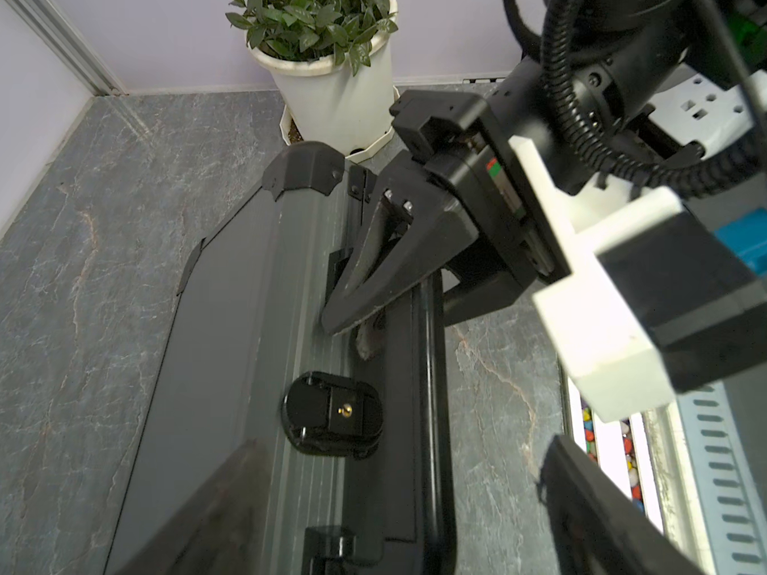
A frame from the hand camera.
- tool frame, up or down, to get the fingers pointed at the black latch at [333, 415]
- Down
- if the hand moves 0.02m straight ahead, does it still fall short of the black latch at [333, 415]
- Yes
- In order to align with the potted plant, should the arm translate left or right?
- Left
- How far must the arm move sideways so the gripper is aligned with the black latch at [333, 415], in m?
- Left 0.025m
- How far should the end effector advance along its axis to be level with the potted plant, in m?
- 0.367m
